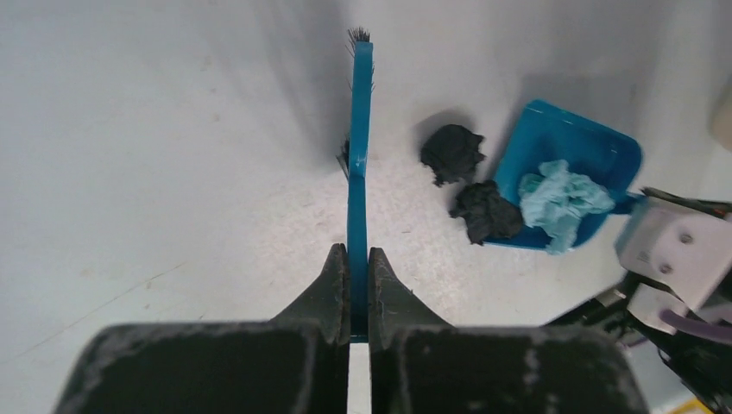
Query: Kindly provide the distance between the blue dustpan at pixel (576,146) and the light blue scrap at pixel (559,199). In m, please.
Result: 0.049 m
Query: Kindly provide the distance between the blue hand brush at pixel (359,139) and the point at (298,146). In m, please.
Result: 0.084 m
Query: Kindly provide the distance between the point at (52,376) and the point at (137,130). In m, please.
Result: 0.201 m
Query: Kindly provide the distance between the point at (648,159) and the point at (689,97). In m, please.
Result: 0.064 m
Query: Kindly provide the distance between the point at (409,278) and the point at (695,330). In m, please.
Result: 0.200 m
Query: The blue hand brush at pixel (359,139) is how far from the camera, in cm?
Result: 16.8 cm
